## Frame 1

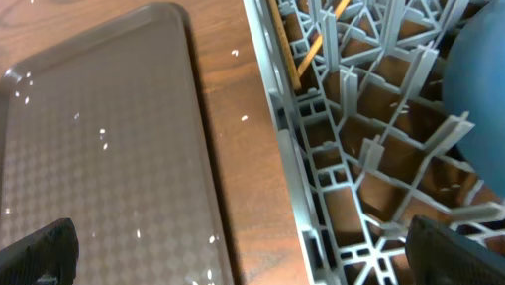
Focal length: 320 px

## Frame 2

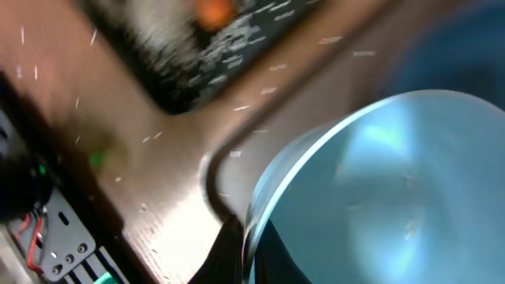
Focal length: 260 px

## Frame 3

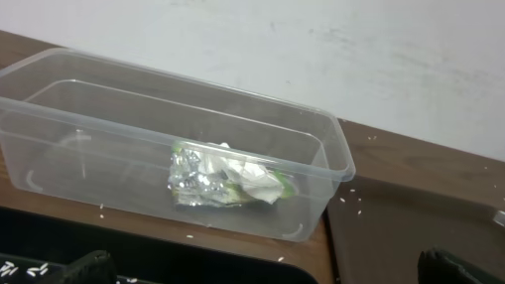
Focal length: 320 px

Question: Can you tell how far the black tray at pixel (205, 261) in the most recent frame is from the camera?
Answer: It's about 9.6 in away.

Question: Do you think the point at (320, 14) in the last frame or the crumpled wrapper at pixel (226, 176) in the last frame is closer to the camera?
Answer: That would be the crumpled wrapper at pixel (226, 176) in the last frame.

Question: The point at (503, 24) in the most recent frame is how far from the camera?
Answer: About 20.2 in from the camera.

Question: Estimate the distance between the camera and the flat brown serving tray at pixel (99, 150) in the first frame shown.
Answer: It's roughly 14.7 in from the lens.

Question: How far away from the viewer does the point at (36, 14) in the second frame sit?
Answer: 11.3 in, roughly.

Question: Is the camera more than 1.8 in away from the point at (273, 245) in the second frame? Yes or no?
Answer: Yes.

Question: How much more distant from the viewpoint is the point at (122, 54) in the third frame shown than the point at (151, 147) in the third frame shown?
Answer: by 13.6 in

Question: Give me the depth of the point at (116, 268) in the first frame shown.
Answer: Roughly 12.9 in.

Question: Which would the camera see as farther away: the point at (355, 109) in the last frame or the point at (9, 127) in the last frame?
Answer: The point at (355, 109) in the last frame is the farther one.

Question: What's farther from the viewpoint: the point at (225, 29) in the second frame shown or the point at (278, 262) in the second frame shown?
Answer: The point at (225, 29) in the second frame shown is more distant.

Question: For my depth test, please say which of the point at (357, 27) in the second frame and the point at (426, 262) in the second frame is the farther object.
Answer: Probably the point at (357, 27) in the second frame.

